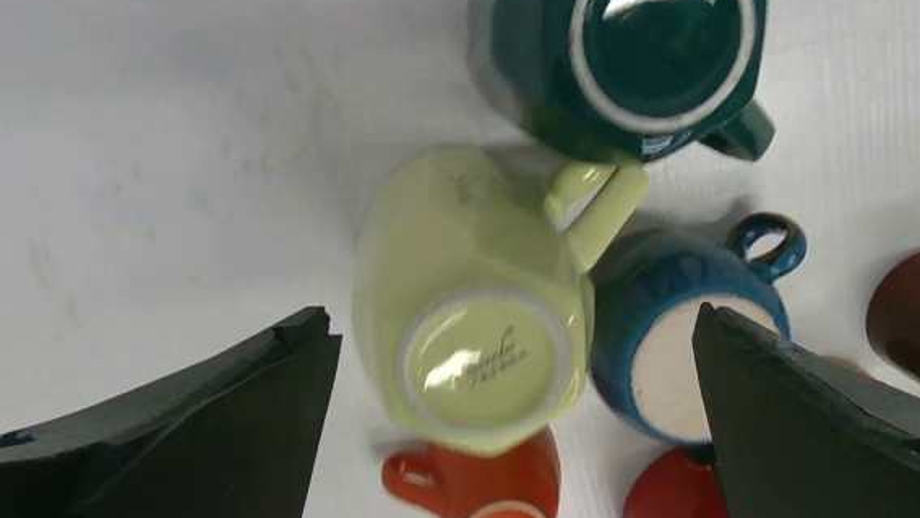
Is the small orange-red cup seen at (487, 497) supposed to come closer to the camera or go farther from the camera to get to the yellow-green mug seen at (471, 310)?
(A) closer (B) farther
(A) closer

Hey, in this wrist-cam shot, is the small orange-red cup seen at (487, 497) down or up from the yellow-green mug seen at (471, 310)?
(A) up (B) down
(B) down

camera frame: the location of the dark teal mug seen at (625, 18) relative to the small orange-red cup seen at (487, 497), as left/right, up/down, forward/back distances?
(A) 4 centimeters to the right, then 16 centimeters up, then 11 centimeters back (B) 4 centimeters to the left, then 16 centimeters up, then 11 centimeters back (C) 4 centimeters to the left, then 16 centimeters down, then 11 centimeters back (D) 4 centimeters to the right, then 16 centimeters down, then 11 centimeters back
(A) 4 centimeters to the right, then 16 centimeters up, then 11 centimeters back

The dark teal mug seen at (625, 18) doesn't move. Which way, right or left, does the yellow-green mug seen at (471, 310) need to travel in the image to reach it?
(A) left (B) right
(B) right

